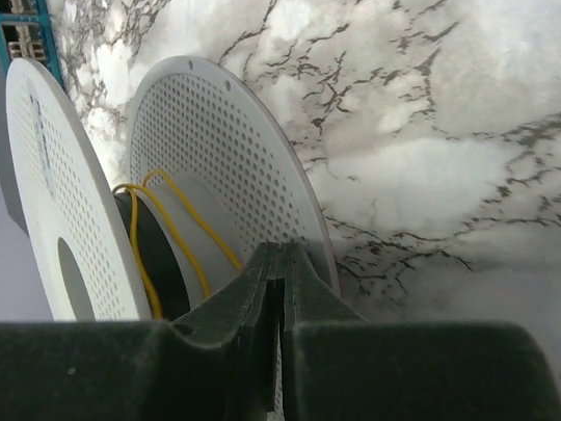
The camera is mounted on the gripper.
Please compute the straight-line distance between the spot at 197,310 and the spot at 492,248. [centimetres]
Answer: The estimated distance from the spot at 492,248 to the spot at 197,310 is 7.0 cm.
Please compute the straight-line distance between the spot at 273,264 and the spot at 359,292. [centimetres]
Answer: The estimated distance from the spot at 359,292 to the spot at 273,264 is 3.7 cm.
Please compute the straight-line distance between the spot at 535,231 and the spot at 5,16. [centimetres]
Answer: The estimated distance from the spot at 5,16 to the spot at 535,231 is 41.0 cm.
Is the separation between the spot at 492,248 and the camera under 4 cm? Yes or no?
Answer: no
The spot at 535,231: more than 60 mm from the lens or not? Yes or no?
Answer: yes
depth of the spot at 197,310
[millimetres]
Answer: From where the picture was taken, the spot at 197,310 is about 86 mm away.
